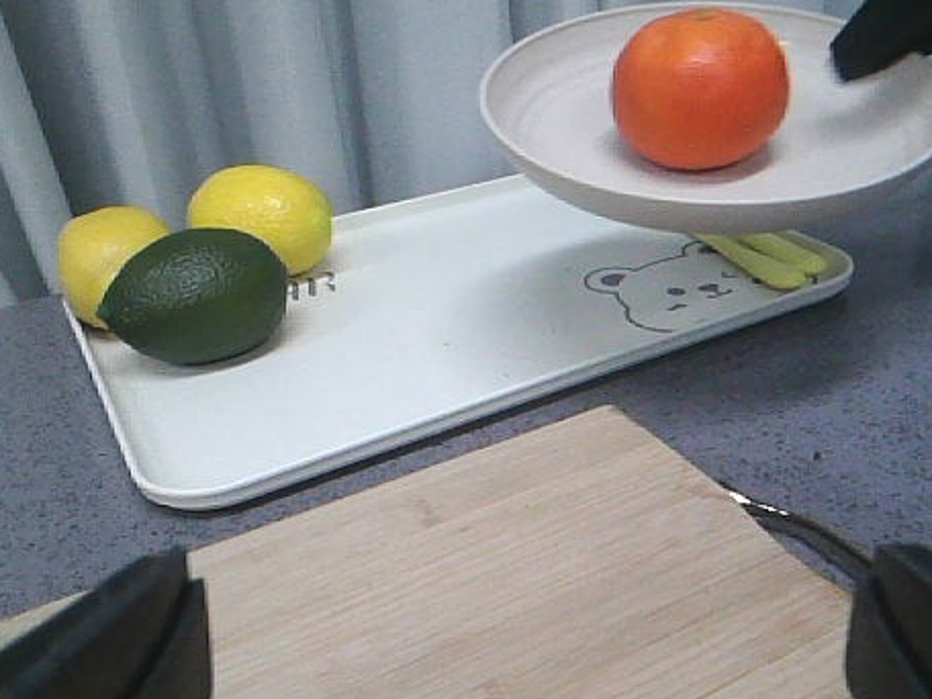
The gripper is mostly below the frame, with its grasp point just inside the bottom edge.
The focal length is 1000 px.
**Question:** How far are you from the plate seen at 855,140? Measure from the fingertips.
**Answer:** Approximately 37.7 centimetres

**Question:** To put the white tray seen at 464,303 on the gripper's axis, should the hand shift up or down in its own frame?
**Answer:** Down

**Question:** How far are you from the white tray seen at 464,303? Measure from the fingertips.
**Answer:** Approximately 43.5 centimetres

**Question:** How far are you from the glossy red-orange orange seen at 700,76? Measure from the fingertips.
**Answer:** Approximately 31.4 centimetres

